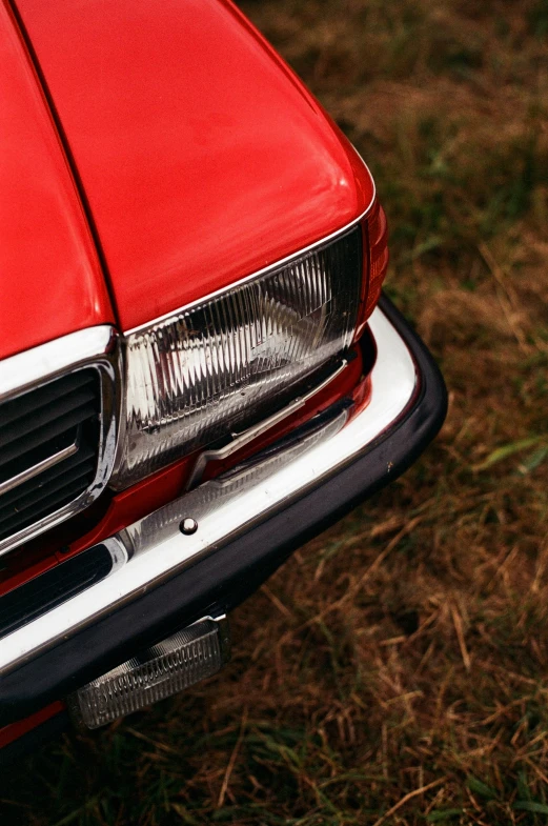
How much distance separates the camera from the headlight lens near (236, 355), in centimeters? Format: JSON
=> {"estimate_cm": 103.0}
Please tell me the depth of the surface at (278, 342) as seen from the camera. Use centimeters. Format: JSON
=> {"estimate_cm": 105.4}
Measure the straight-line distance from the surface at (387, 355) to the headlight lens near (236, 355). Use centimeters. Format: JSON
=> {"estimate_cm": 24.1}
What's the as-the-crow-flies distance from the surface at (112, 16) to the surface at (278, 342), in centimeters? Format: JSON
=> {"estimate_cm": 35.1}
